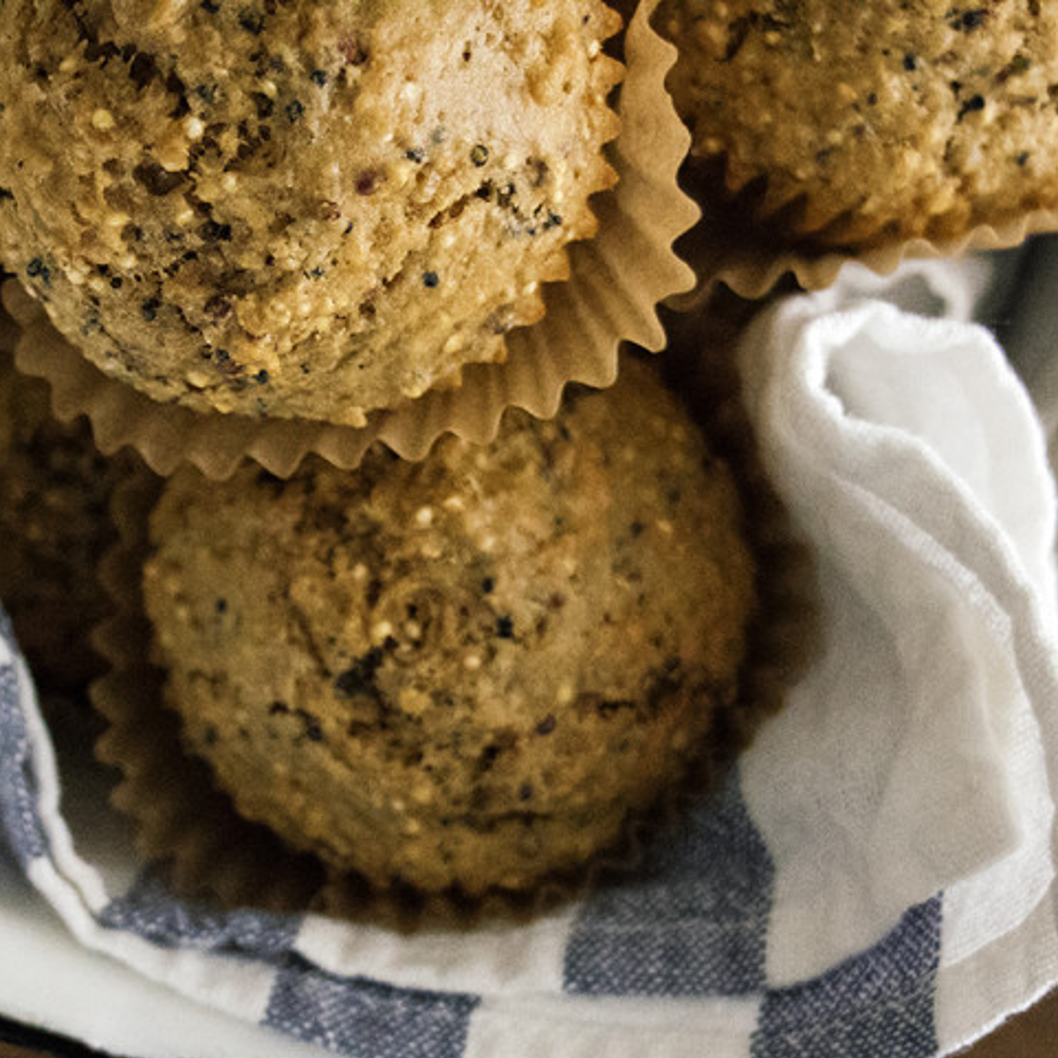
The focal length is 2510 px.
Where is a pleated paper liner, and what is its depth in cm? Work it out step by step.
Location: (295, 874)
Opposite edges: (113, 801), (801, 671)
Apparent size = √((801 - 113)² + (801 - 671)²) = 700 px
Real size ≈ 7.6 cm
Distance from the camera = focal length · real size / apparent size = 2510 · 7.6 / 700 = 27.3 cm
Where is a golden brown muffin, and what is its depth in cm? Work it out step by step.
Location: (460, 641)
Opposite edges: (170, 698), (753, 577)
Apparent size = √((753 - 170)² + (698 - 577)²) = 595 px
Real size ≈ 6.0 cm
Distance from the camera = focal length · real size / apparent size = 2510 · 6.0 / 595 = 25.3 cm
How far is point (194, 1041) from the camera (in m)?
0.25
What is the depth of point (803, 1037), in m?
0.26
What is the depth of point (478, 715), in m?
0.25
